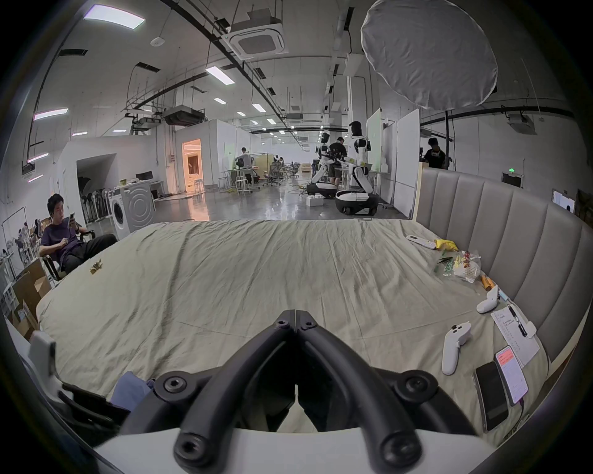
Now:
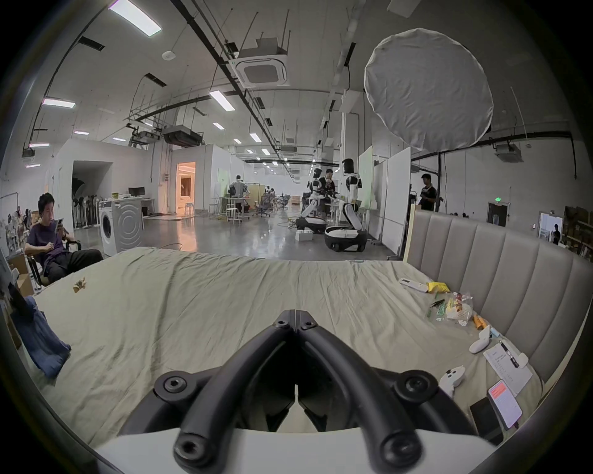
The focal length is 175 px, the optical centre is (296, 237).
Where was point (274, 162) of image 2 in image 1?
[281, 131]
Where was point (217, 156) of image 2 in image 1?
[222, 131]
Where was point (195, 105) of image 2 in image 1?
[192, 83]
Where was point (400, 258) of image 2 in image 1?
[410, 219]
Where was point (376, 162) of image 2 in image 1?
[385, 125]
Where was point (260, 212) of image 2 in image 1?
[271, 182]
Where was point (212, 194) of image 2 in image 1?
[220, 169]
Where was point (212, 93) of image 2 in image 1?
[209, 70]
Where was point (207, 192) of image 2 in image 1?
[215, 167]
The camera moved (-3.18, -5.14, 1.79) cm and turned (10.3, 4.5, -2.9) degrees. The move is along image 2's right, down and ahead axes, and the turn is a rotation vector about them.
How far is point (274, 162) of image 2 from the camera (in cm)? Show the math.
In image 1: (281, 131)
Lens distortion: too large to triangulate
Depth: about 700.3 cm
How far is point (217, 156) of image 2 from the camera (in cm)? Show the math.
In image 1: (222, 131)
Lens distortion: too large to triangulate
Depth: about 641.5 cm
